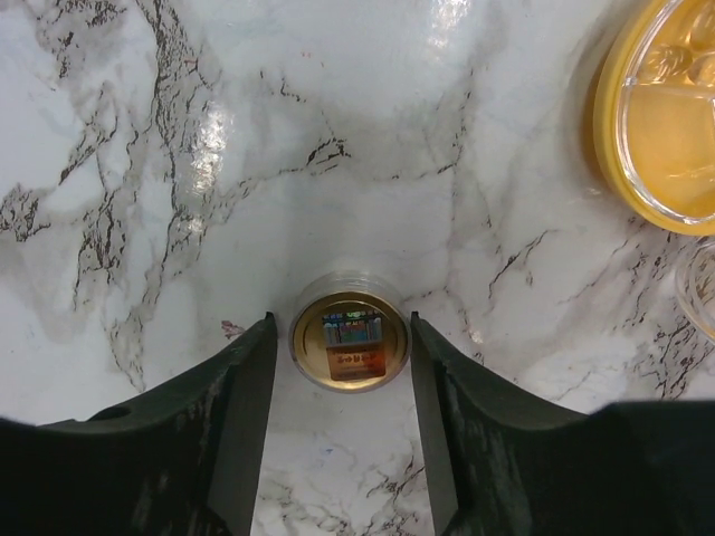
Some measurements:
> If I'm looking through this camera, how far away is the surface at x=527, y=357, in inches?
Estimated at 6.3 inches.
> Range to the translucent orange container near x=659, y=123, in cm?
About 12.1 centimeters.
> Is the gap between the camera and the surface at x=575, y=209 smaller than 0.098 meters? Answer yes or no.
No
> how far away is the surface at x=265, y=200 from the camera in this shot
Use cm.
Roughly 13.6 centimeters.
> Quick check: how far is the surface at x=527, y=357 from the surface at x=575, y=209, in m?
About 0.056 meters.
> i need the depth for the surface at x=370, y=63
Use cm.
Looks like 12.1 centimeters.
